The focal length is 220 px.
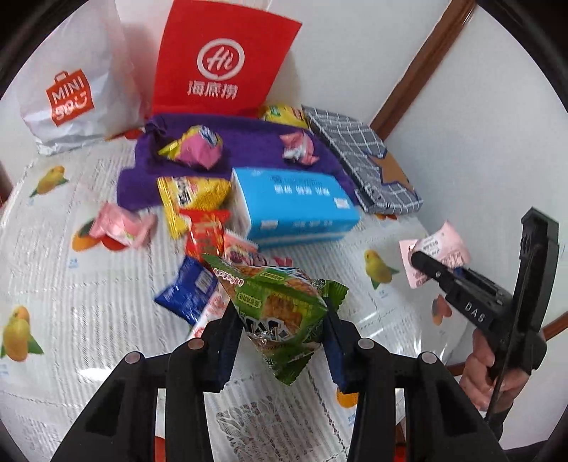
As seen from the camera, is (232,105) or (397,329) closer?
(397,329)

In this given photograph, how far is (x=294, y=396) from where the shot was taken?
0.17m

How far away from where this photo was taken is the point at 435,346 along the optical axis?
0.27 m

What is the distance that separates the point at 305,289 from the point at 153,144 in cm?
30.6

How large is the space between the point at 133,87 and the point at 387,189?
58.0cm

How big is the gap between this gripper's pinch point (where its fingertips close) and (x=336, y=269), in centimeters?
16.9

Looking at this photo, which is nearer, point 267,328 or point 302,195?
point 267,328

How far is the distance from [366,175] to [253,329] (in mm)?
396

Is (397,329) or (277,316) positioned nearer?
(277,316)

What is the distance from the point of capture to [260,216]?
210 mm

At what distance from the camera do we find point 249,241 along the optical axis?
223 mm

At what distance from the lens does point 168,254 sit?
0.21 meters

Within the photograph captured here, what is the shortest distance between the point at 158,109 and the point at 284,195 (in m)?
0.32

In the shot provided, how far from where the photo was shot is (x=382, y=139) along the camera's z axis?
65.4cm

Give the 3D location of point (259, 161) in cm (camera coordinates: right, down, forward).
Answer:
(-3.6, -15.0, 36.0)

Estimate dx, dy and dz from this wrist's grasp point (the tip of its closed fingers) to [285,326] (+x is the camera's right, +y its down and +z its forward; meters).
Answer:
(0.003, -0.001, -0.042)

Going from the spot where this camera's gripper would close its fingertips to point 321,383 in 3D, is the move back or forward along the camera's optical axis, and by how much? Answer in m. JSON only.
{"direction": "forward", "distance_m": 0.055}

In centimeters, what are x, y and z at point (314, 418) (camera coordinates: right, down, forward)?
(3.3, 16.5, 16.2)

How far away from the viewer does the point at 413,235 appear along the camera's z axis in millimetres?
425

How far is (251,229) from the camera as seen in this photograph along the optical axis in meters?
0.21

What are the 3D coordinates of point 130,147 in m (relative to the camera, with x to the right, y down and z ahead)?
(-0.255, -0.169, 0.278)

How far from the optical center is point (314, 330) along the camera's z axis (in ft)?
0.30

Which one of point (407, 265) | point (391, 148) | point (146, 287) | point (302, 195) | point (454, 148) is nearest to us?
point (146, 287)

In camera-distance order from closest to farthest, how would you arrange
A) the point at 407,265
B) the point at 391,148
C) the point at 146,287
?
the point at 146,287
the point at 407,265
the point at 391,148

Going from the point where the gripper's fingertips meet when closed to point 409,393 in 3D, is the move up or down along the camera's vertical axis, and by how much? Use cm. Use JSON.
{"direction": "down", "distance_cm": 1.8}

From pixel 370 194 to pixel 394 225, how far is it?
0.319ft

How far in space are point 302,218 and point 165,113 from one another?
329mm
